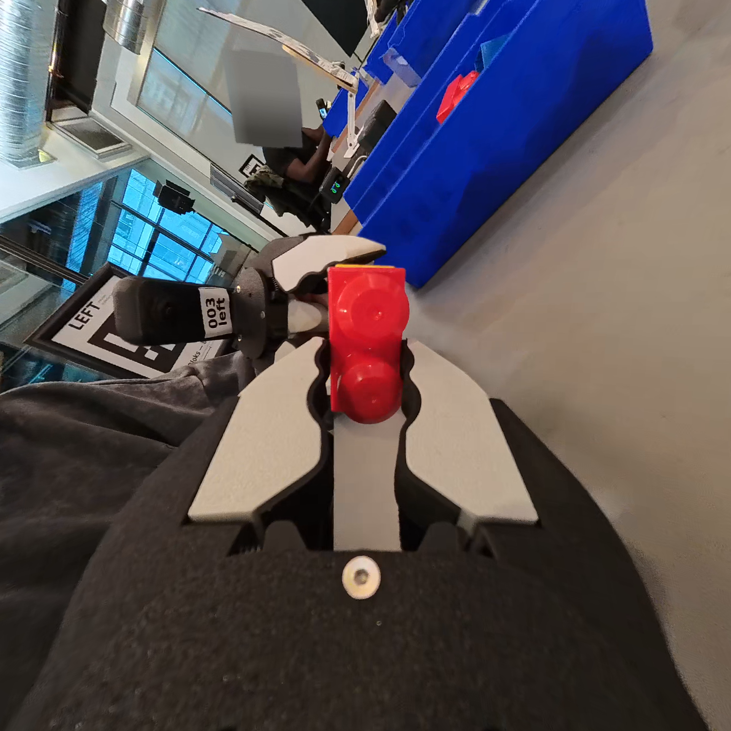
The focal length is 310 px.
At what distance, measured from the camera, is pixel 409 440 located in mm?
79

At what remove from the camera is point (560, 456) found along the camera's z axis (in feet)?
0.554

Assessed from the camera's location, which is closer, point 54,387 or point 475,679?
point 475,679

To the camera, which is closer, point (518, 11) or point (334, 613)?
point (334, 613)

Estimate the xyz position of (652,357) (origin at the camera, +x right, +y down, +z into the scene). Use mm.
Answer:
(146, -4, 156)

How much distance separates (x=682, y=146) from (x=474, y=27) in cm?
32.2

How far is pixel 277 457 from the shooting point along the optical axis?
0.242ft

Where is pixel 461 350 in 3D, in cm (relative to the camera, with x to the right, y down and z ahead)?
(8.3, -1.3, 26.6)

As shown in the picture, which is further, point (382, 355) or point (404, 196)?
point (404, 196)

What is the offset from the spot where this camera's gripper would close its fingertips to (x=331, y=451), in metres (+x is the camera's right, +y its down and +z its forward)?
(-0.042, 0.116, 0.238)

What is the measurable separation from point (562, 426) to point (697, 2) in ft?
1.151

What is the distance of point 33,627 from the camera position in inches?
9.48

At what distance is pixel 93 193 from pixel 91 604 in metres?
5.290

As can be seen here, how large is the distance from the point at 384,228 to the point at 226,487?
0.293 m

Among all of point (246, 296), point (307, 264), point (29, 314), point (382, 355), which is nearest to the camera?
point (382, 355)

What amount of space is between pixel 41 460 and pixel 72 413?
0.074 m

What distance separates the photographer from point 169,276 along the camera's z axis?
467.8cm

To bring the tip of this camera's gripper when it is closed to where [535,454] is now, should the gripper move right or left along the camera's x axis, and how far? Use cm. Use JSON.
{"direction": "right", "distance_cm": 4.3}

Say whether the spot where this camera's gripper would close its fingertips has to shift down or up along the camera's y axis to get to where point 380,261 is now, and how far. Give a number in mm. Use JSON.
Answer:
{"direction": "up", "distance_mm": 102}

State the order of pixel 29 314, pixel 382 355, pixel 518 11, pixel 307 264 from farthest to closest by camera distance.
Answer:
pixel 29 314 > pixel 518 11 > pixel 307 264 > pixel 382 355

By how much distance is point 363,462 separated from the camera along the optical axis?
303 mm

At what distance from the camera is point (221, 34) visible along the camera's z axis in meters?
3.626

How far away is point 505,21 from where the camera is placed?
0.362 m

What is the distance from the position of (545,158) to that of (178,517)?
0.383 meters

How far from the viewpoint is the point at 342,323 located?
111 millimetres

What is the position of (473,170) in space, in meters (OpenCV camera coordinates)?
(0.100, -0.181, 0.284)

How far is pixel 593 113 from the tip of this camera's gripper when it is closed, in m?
0.319
